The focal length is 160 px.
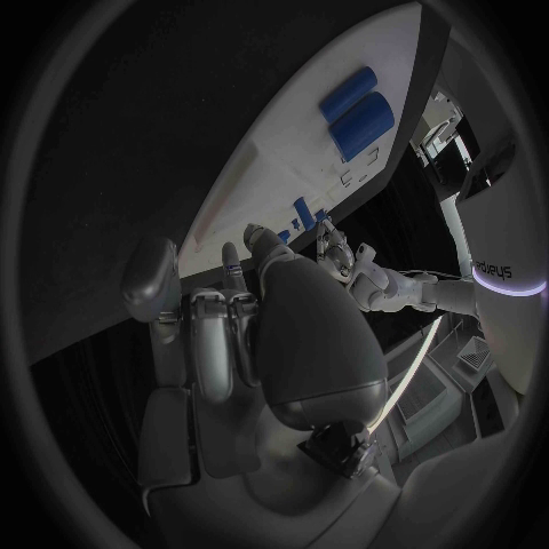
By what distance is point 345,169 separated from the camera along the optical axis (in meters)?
0.173

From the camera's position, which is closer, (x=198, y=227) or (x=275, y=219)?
(x=198, y=227)

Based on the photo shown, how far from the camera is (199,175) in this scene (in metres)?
0.097

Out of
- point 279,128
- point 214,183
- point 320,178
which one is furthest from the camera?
point 320,178

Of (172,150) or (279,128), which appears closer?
(172,150)

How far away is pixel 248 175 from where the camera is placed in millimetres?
103

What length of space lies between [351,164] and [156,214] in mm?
223

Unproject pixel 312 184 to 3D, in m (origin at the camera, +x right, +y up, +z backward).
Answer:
(0.061, 0.103, -0.204)

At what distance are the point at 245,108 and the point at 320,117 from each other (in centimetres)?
6.6

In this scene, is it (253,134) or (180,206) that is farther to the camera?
(180,206)

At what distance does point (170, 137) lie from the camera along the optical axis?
0.062 meters

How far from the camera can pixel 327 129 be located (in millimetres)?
114

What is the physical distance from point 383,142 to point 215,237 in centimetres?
28.5

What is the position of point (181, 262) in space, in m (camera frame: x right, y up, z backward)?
(-0.116, 0.012, -0.181)

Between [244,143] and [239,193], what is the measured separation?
0.033 metres

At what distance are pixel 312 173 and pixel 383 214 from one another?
1456mm

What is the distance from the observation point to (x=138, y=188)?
0.072 meters

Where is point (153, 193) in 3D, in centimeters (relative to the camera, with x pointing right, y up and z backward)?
(-8.1, 4.5, -8.4)

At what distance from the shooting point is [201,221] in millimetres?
131

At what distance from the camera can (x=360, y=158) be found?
161 millimetres

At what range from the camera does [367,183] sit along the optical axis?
371 millimetres

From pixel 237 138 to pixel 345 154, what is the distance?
92 mm

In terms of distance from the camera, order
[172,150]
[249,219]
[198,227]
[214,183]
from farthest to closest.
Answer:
1. [249,219]
2. [198,227]
3. [214,183]
4. [172,150]
